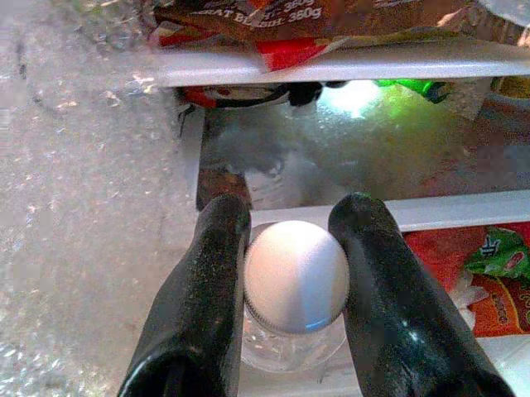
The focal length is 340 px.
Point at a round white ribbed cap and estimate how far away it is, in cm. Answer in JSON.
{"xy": [296, 281], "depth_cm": 7.7}
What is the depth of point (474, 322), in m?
0.466
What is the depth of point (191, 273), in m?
0.066
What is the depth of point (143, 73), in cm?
18.7
